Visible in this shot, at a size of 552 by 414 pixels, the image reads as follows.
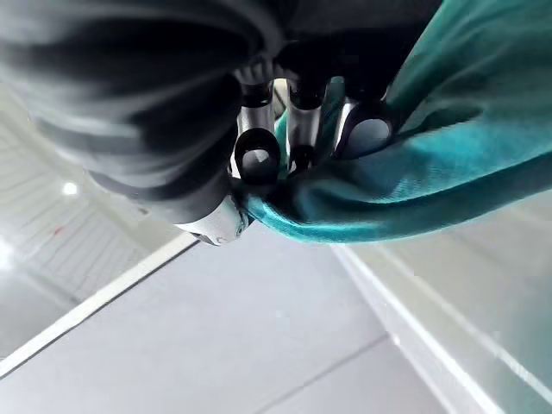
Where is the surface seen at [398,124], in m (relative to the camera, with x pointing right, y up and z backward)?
(0.045, 0.032, -0.091)

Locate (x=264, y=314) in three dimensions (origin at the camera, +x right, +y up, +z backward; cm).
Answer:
(-1.2, -24.1, -64.3)

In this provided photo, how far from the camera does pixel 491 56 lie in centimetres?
9.0

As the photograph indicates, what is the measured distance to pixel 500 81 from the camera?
0.284 ft

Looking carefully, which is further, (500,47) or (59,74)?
(500,47)

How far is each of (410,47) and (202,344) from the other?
2.329ft

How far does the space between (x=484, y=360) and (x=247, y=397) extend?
62.9cm

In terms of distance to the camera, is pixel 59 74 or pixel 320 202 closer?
pixel 59 74

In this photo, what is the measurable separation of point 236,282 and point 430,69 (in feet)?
1.953

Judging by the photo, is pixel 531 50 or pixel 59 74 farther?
pixel 531 50

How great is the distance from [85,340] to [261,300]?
0.442m

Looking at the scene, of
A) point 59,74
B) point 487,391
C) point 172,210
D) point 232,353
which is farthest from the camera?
point 232,353

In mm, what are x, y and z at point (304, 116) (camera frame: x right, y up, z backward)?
(15, 44, -112)

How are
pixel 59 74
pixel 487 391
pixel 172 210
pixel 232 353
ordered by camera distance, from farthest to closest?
pixel 232 353 → pixel 487 391 → pixel 172 210 → pixel 59 74

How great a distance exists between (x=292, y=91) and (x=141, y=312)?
67.6 centimetres

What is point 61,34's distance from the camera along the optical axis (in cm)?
3.3

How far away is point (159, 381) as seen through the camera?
0.651 metres

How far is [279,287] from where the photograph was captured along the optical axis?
2.096ft

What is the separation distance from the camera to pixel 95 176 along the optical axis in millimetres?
62

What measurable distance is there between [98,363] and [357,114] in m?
0.819

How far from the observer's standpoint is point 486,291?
0.219 meters

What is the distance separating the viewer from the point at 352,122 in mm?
89

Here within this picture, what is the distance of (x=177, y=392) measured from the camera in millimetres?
657
